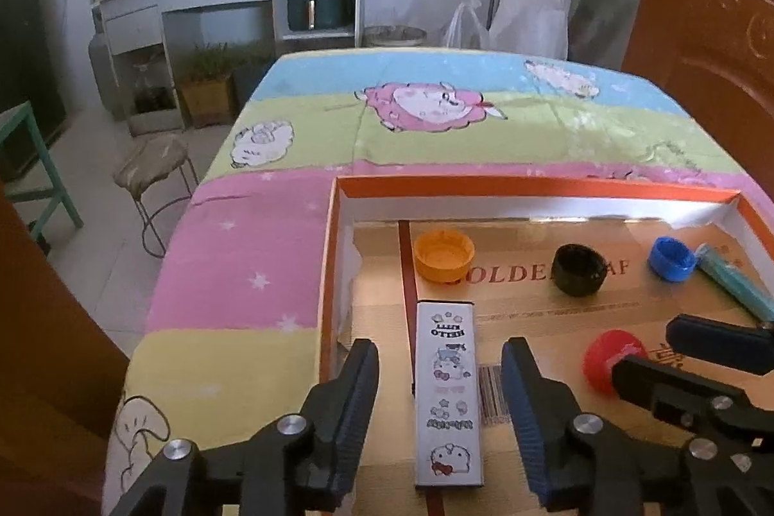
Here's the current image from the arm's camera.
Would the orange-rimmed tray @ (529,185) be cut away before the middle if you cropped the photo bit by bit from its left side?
no

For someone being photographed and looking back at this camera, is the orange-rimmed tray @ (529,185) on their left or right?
left

